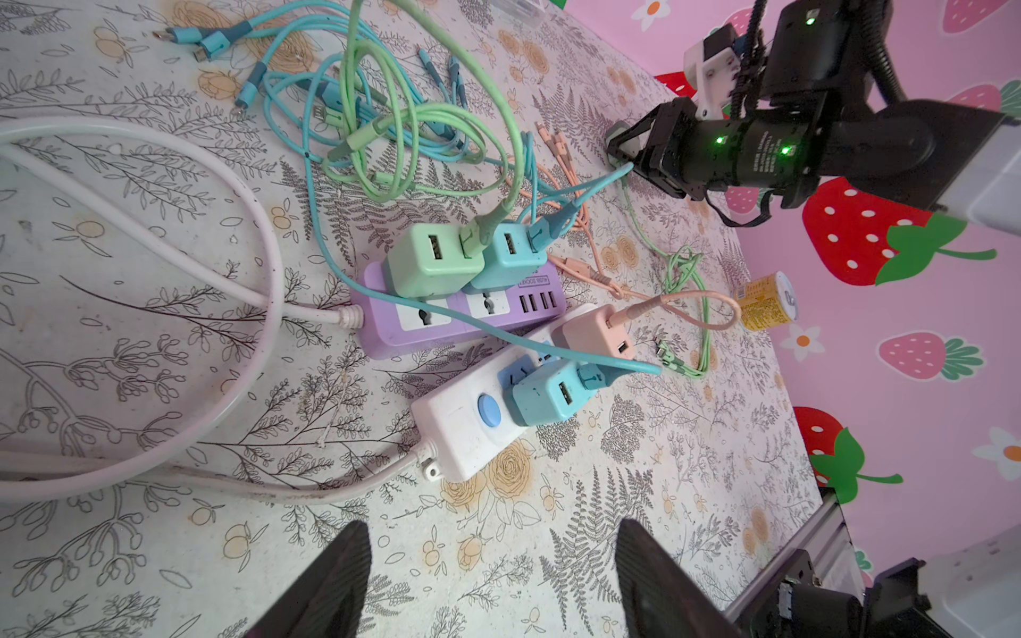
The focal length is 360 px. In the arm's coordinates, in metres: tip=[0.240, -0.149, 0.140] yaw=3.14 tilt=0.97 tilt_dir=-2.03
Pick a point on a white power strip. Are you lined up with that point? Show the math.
White power strip: at (458, 425)
Where the gripper would land, going straight down: (359, 512)
Error right in the image ≈ 0.043 m
Error up in the image ≈ 0.044 m
Image right, in the arm's axes = (cos(yaw), sin(yaw)) = (cos(3.14), sin(3.14)) = (-1.000, 0.002)
Image up, in the arm's axes = (-sin(yaw), cos(yaw)) = (-0.002, -1.000)
Move = error right * image right + error up * image up = 0.043 * (-1.000, 0.002) + 0.044 * (-0.002, -1.000) = (-0.043, -0.044) m
Goal = tip + move = (0.240, -0.149) + (-0.043, -0.044) = (0.197, -0.193) m
Distance to move = sqrt((-0.043)^2 + (-0.044)^2) = 0.062 m
Lined up (within 0.02 m)? 0.062 >= 0.02, so no
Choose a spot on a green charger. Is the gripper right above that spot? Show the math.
Green charger: at (431, 265)
Where the gripper would land, going straight down: (359, 512)
Error right in the image ≈ 0.000 m
Error up in the image ≈ 0.106 m
Image right, in the arm's axes = (cos(yaw), sin(yaw)) = (cos(3.14), sin(3.14)) = (-1.000, 0.002)
Image up, in the arm's axes = (-sin(yaw), cos(yaw)) = (-0.002, -1.000)
Move = error right * image right + error up * image up = 0.000 * (-1.000, 0.002) + 0.106 * (-0.002, -1.000) = (0.000, -0.106) m
Goal = tip + move = (0.240, -0.149) + (0.000, -0.106) = (0.240, -0.255) m
Distance to move = sqrt(0.000^2 + (-0.106)^2) = 0.106 m
Lined up (within 0.02 m)? 0.106 >= 0.02, so no
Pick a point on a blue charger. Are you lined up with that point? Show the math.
Blue charger: at (546, 392)
Where the gripper would land, going straight down: (359, 512)
Error right in the image ≈ 0.078 m
Error up in the image ≈ 0.058 m
Image right, in the arm's axes = (cos(yaw), sin(yaw)) = (cos(3.14), sin(3.14)) = (-1.000, 0.002)
Image up, in the arm's axes = (-sin(yaw), cos(yaw)) = (-0.002, -1.000)
Move = error right * image right + error up * image up = 0.078 * (-1.000, 0.002) + 0.058 * (-0.002, -1.000) = (-0.078, -0.058) m
Goal = tip + move = (0.240, -0.149) + (-0.078, -0.058) = (0.162, -0.207) m
Distance to move = sqrt((-0.078)^2 + (-0.058)^2) = 0.097 m
Lined up (within 0.02 m)? 0.097 >= 0.02, so no
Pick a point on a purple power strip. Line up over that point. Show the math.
Purple power strip: at (398, 326)
Where the gripper would land, going straight down: (359, 512)
Error right in the image ≈ 0.001 m
Error up in the image ≈ 0.092 m
Image right, in the arm's axes = (cos(yaw), sin(yaw)) = (cos(3.14), sin(3.14)) = (-1.000, 0.002)
Image up, in the arm's axes = (-sin(yaw), cos(yaw)) = (-0.002, -1.000)
Move = error right * image right + error up * image up = 0.001 * (-1.000, 0.002) + 0.092 * (-0.002, -1.000) = (-0.001, -0.092) m
Goal = tip + move = (0.240, -0.149) + (-0.001, -0.092) = (0.239, -0.241) m
Distance to move = sqrt((-0.001)^2 + (-0.092)^2) = 0.092 m
Lined up to begin with (within 0.02 m)? 0.092 >= 0.02, so no
